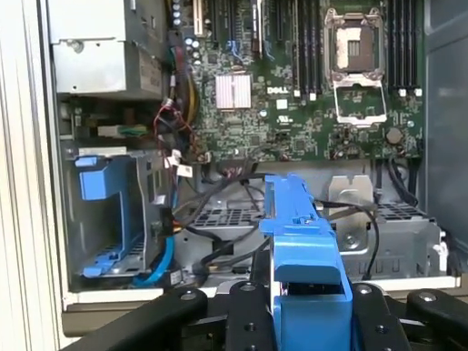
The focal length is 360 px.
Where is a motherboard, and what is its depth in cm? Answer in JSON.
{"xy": [298, 29], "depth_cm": 46.7}
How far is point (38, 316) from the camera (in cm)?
52.1
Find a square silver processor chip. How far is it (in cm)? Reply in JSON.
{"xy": [232, 86], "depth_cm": 46.7}
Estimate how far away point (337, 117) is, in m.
0.48
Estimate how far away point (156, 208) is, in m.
0.39
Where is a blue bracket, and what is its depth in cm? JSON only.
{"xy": [313, 323], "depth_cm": 10.2}
